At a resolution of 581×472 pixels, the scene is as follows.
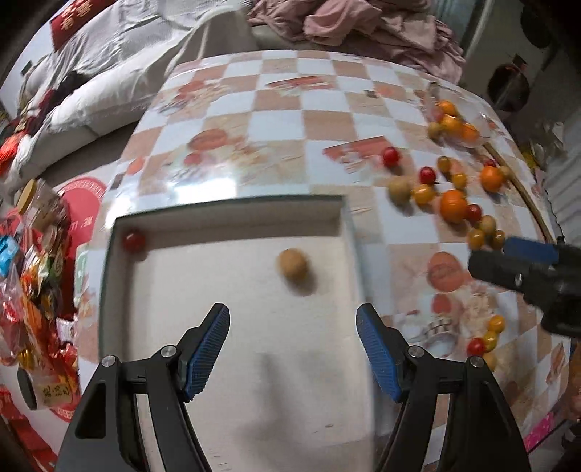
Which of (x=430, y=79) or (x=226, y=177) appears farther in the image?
(x=430, y=79)

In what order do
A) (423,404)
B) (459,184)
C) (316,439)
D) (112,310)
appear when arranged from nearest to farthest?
(423,404)
(316,439)
(112,310)
(459,184)

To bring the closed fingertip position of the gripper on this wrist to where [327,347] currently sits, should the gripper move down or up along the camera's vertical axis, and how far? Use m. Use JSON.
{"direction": "down", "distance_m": 0.041}

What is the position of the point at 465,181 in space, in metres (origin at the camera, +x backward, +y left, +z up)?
(-0.205, -0.212, 0.082)

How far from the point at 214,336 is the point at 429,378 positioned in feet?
0.295

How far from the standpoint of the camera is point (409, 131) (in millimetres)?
250

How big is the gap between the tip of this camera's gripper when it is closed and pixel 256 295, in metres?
0.049

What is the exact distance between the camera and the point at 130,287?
168 millimetres

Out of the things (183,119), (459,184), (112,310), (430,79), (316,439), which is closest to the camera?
(316,439)

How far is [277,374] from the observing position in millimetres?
148

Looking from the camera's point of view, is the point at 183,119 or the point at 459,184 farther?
the point at 183,119

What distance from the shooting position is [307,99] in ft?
0.866

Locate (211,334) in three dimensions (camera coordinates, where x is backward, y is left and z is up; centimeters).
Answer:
(-8.9, 3.6, -3.8)

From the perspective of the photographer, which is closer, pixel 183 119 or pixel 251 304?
pixel 251 304

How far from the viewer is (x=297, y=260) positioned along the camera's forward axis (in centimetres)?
16.2

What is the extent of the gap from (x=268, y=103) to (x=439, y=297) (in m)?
0.310

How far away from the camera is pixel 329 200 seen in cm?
17.0

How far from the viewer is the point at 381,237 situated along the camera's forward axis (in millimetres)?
194

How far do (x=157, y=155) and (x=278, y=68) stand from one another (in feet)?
0.846

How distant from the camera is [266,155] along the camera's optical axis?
0.224 meters

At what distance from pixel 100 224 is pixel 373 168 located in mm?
325

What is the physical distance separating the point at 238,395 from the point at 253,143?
246 mm

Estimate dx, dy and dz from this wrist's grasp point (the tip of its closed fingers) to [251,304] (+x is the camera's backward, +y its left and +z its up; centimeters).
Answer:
(-3.7, 3.2, -0.9)

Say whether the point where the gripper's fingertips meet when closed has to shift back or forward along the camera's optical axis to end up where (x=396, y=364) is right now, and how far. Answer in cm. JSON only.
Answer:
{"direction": "back", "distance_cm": 6.3}

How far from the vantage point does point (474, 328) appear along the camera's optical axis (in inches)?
6.38

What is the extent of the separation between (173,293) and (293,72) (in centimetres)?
37.9

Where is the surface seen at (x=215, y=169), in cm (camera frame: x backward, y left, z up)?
(-21.8, 8.2, 8.4)
